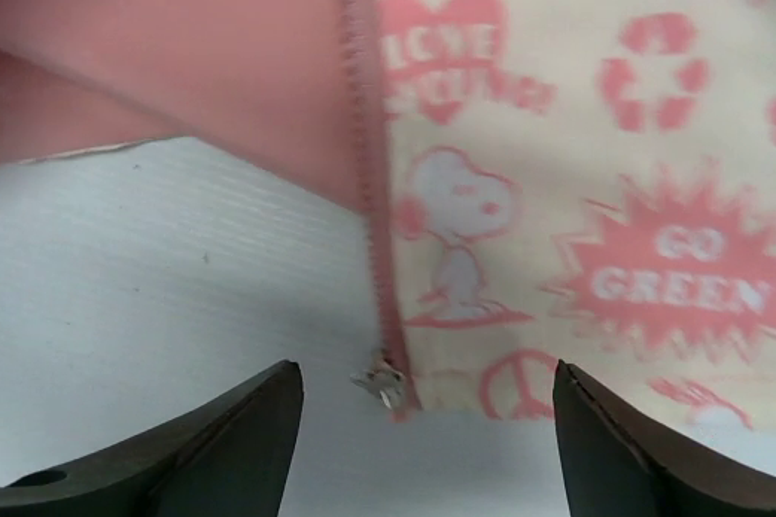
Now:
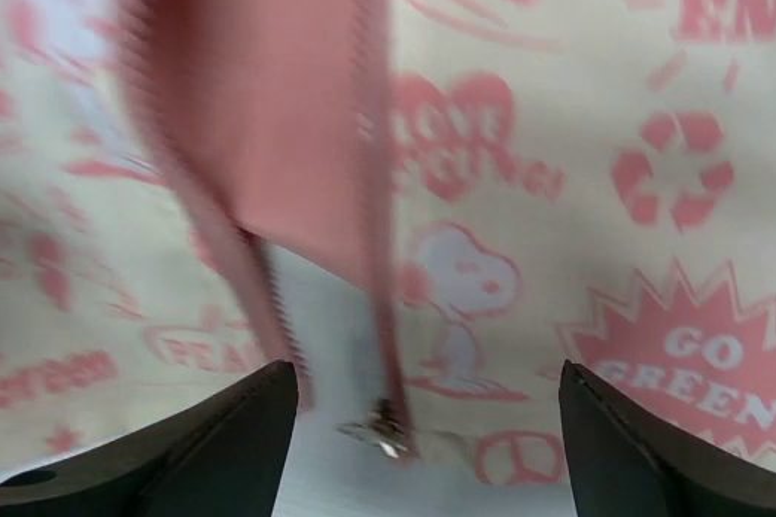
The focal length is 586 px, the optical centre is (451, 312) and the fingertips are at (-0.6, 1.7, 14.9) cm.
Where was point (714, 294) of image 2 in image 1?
[696, 190]
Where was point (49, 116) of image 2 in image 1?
out of view
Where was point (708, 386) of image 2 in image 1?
[701, 282]
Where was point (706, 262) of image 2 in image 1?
[687, 161]
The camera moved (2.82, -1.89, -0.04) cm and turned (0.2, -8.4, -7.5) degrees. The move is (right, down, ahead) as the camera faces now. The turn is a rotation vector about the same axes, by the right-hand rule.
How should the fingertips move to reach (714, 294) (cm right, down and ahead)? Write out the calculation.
In image 1: (696, 190)
Lens distortion: small
Without the rotation = (696, 190) rotated by (-0.2, 8.4, 7.5) degrees = (819, 224)
Shift in x = 819 − 714 = 105 px
Pixels from centre = 819 − 451 = 368 px
Depth = (focal length × move right − pixels from centre × move ahead) / shift = (586 × 2.82 − 368 × (-0.04)) / 105 = (1652.52 − (-14.72)) / 105 = 1667.24 / 105 = 15.9 cm
Right of the camera = (x − centre x) × depth / focal length = (714 − 451) × 15.9 / 586 = 7.1 cm
Down from the camera = (y − centre y) × depth / focal length = (294 − 312) × 15.9 / 586 = -0.5 cm
Offset = (right, down, depth) − fingertips = (7.1, -0.5, 15.9) − (-0.6, 1.7, 14.9) = (7.7, -2.2, 1.0) cm
Between the fingers? no
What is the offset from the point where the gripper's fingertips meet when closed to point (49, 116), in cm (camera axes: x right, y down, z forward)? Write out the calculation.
In image 1: out of view, so can't triangulate
Depth ≈ 14.2 cm
Right of the camera ≈ -9.9 cm
Down from the camera ≈ -4.8 cm
Offset = (right, down, depth) − fingertips = (-9.9, -4.8, 14.2) − (-0.6, 1.7, 14.9) = (-9.3, -6.5, -0.7) cm
Between the fingers? no
